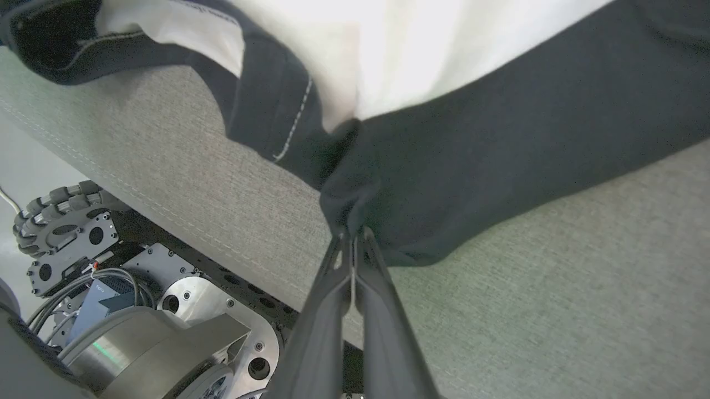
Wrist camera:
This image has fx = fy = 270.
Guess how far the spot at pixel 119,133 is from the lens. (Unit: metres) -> 0.171 m.
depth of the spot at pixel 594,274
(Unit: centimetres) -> 12.2 cm.
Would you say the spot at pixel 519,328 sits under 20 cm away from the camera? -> Yes.
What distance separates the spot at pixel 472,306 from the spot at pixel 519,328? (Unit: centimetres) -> 2.5 cm.
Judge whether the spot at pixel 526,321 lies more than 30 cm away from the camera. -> No.
